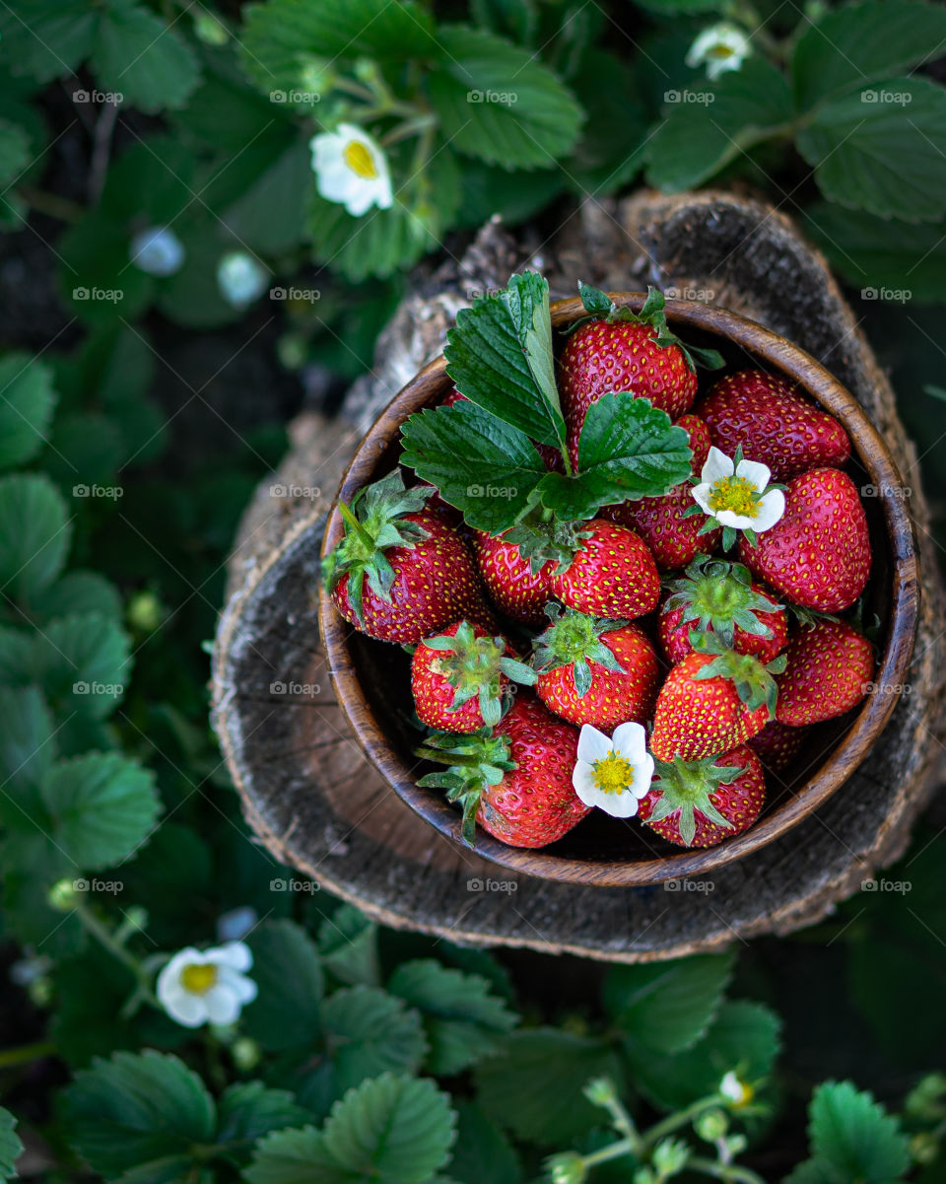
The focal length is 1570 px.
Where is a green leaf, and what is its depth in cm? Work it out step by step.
Position in the image: (501, 101)
Opposite edges: (437, 39), (566, 153)
Size in pixels = √((566 - 437)² + (153 - 39)²) = 172 px
Physical size ≈ 5.7 cm
Distance = focal length × physical size / size in pixels = 1570 × 5.7 / 172 = 52.0 cm
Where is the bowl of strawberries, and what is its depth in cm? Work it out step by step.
Position in the image: (618, 584)
Opposite edges: (585, 882), (651, 290)
Size in pixels = √((651 - 585)² + (882 - 290)²) = 596 px
Physical size ≈ 15.1 cm
Distance = focal length × physical size / size in pixels = 1570 × 15.1 / 596 = 39.8 cm
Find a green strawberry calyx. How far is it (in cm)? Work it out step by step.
Position in the image: (374, 537)
Opposite edges: (348, 601), (403, 477)
Size in pixels = √((403 - 348)² + (601 - 477)²) = 136 px
Physical size ≈ 3.4 cm
Distance = focal length × physical size / size in pixels = 1570 × 3.4 / 136 = 39.2 cm
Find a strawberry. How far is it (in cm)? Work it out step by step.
Position in the image: (627, 360)
Opposite edges: (563, 382), (711, 351)
Size in pixels = √((711 - 563)² + (382 - 351)²) = 151 px
Physical size ≈ 3.9 cm
Distance = focal length × physical size / size in pixels = 1570 × 3.9 / 151 = 40.5 cm
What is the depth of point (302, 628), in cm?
47.2
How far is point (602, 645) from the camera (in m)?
0.389
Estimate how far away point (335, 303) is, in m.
0.653
